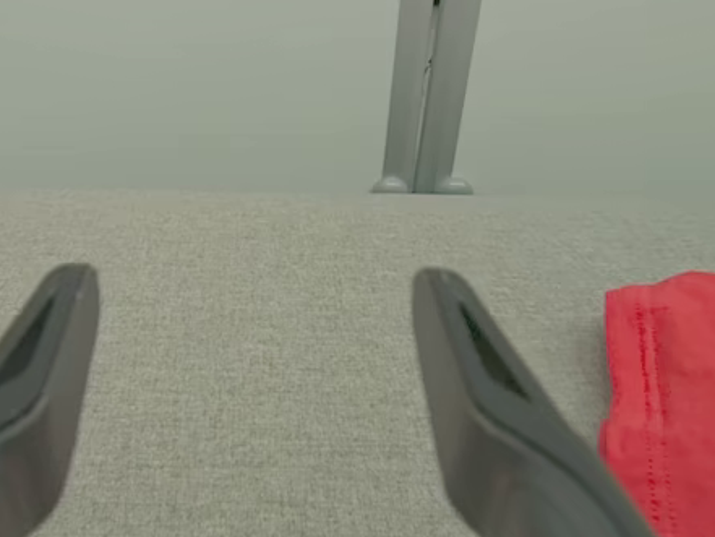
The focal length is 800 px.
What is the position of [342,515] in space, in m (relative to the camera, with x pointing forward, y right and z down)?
(0.261, -0.005, 0.080)

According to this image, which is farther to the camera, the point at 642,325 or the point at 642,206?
the point at 642,206

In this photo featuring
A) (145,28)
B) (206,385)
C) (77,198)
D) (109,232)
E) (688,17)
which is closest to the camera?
(206,385)

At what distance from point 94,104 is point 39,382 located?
2.349 ft

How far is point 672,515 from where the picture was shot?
25.7cm

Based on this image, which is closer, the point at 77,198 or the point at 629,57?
the point at 77,198

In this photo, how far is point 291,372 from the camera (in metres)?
0.320

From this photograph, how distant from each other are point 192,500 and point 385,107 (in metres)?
0.593

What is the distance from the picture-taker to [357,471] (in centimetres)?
27.7

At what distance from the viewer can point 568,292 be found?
0.392 metres

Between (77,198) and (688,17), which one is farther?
(688,17)

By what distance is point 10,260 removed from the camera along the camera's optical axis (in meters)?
0.381

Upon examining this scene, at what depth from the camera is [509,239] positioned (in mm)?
443

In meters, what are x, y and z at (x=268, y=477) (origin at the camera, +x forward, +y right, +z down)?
(0.270, -0.030, 0.071)

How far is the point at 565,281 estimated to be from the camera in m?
0.404

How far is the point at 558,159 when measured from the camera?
0.856 metres

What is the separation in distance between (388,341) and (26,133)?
54.6 centimetres

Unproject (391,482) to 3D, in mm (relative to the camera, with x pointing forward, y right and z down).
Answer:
(276, 11, 72)

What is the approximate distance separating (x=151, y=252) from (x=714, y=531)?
26.7cm

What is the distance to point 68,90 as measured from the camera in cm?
72.8

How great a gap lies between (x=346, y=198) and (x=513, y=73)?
0.384 metres

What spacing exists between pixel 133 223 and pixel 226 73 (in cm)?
36.0

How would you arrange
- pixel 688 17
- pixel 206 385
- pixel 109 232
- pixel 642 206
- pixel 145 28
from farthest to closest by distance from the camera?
pixel 688 17 > pixel 145 28 > pixel 642 206 > pixel 109 232 > pixel 206 385
